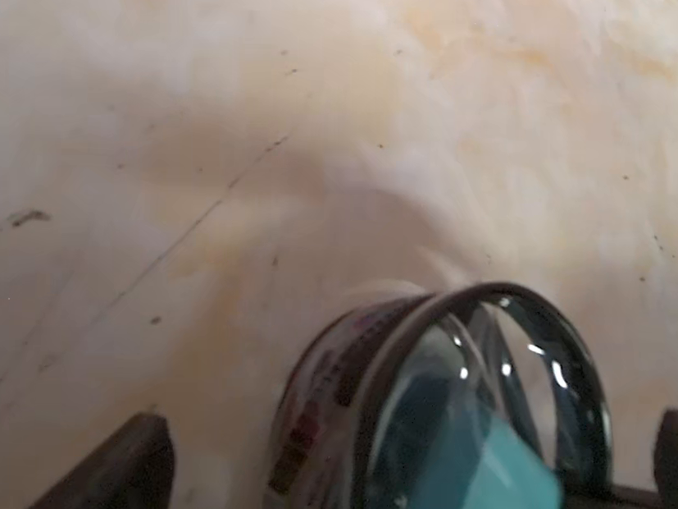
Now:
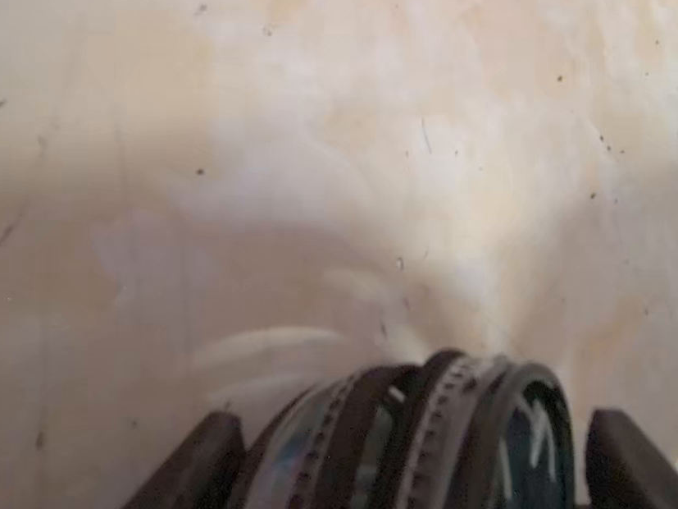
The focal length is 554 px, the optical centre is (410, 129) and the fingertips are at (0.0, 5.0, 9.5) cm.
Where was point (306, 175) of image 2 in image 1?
[438, 172]
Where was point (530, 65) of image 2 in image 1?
[603, 159]
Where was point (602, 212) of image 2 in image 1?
[649, 296]
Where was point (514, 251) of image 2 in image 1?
[572, 291]
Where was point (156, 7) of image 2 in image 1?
[375, 43]
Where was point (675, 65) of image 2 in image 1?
out of view
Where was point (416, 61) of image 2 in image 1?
[520, 127]
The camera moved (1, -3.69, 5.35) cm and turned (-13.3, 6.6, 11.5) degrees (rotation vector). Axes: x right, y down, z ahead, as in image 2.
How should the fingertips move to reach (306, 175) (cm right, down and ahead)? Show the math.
In image 1: (438, 172)
Lens distortion: small
Without the rotation = (438, 172) rotated by (13.3, -6.6, -11.5) degrees = (369, 43)
Disparity in y = 43 - 175 = -132 px
Pixels from centre = 43 - 129 = -86 px
Depth = (focal length · move down - pixels from centre · move ahead) / disparity = (554 · (-3.69) - (-86) · 5.35) / (-132) = (-2044.26 - (-460.1)) / (-132) = -1584.16 / (-132) = 12.0 cm
Right of the camera = (x - centre x) · depth / focal length = (306 - 410) · 12.0 / 554 = -2.3 cm
Down from the camera = (y - centre y) · depth / focal length = (175 - 129) · 12.0 / 554 = 1.0 cm
Offset = (right, down, depth) - fingertips = (-2.3, 1.0, 12.0) - (0.0, 5.0, 9.5) = (-2.3, -4.0, 2.5) cm
If I closed now, would that point be between the fingertips? no
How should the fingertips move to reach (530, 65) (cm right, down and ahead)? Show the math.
In image 1: (603, 159)
Lens distortion: small, but non-square pixels can throw off triangulation
Estimated depth ≈ 18.4 cm
Right of the camera = (x - centre x) · depth / focal length = (530 - 410) · 18.4 / 554 = 4.0 cm
Down from the camera = (y - centre y) · depth / focal length = (65 - 129) · 18.4 / 554 = -2.1 cm
Offset = (right, down, depth) - fingertips = (4.0, -2.1, 18.4) - (0.0, 5.0, 9.5) = (4.0, -7.1, 8.9) cm
If I closed now, would that point be between the fingertips? no
